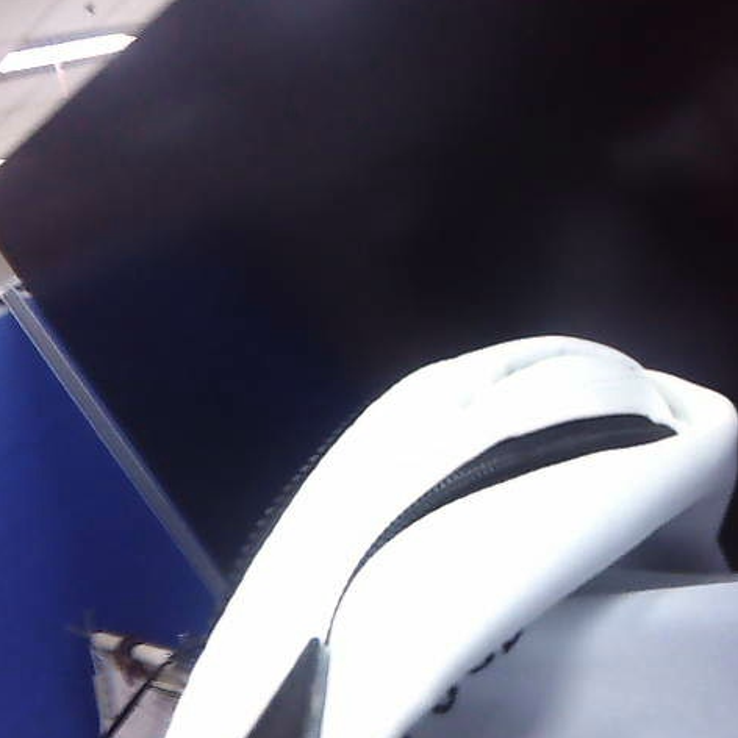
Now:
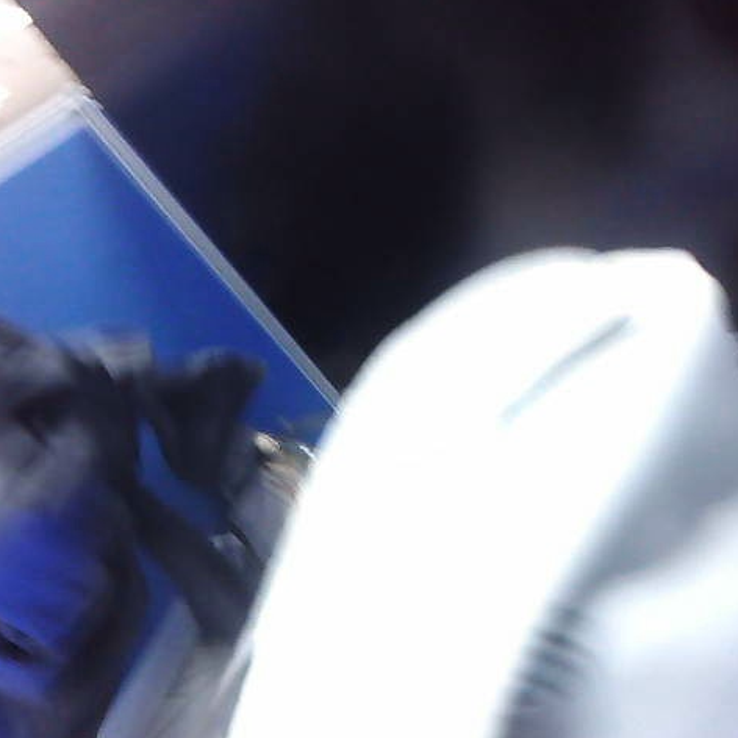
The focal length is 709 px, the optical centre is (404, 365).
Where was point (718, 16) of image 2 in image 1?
[647, 310]
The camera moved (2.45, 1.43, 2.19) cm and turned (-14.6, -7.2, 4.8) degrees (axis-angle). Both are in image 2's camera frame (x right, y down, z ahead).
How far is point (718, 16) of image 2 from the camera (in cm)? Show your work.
Match in image 1: (647, 310)
Lens distortion: small
Without the rotation = (647, 310) rotated by (14.6, 7.2, -4.8) degrees = (756, 85)
Shift in y = 85 − 16 = 69 px
Pixels from centre = 85 − 365 = -280 px
Depth = (focal length × move down − pixels from centre × move ahead) / shift = (709 × 1.43 − (-280) × 2.19) / 69 = (1013.87 − (-613.2)) / 69 = 1627.07 / 69 = 23.6 cm
